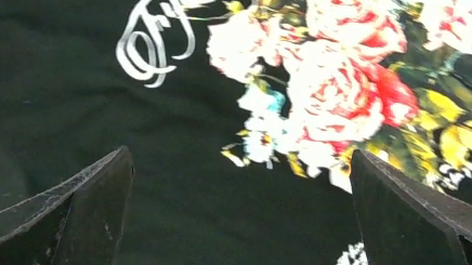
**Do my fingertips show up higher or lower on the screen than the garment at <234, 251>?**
higher

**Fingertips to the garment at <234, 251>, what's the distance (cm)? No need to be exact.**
17

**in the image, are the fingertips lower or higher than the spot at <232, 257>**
higher

